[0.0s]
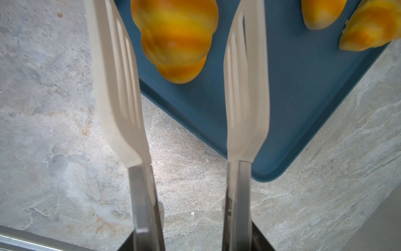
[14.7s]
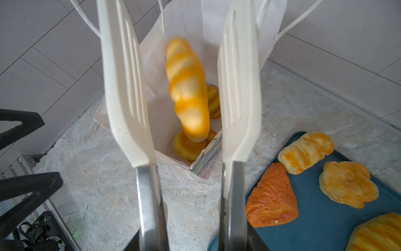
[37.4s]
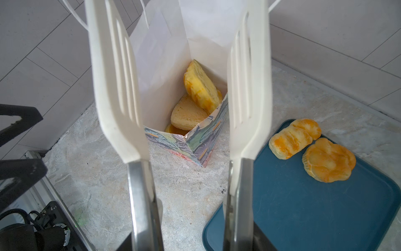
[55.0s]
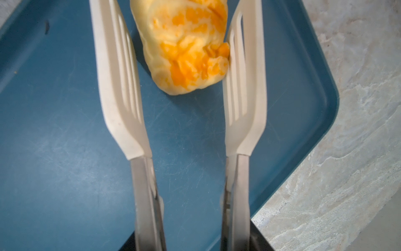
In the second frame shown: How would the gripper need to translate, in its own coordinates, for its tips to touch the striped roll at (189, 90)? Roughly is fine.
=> Left: 0 centimeters, up: 6 centimeters and forward: 10 centimeters.
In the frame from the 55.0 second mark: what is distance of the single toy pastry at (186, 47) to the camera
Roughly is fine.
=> Approx. 8 centimeters.
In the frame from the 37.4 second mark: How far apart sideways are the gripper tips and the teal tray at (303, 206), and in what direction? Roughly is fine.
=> Right: 26 centimeters.
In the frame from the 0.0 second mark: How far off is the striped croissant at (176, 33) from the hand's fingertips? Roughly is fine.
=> Approx. 12 centimeters.
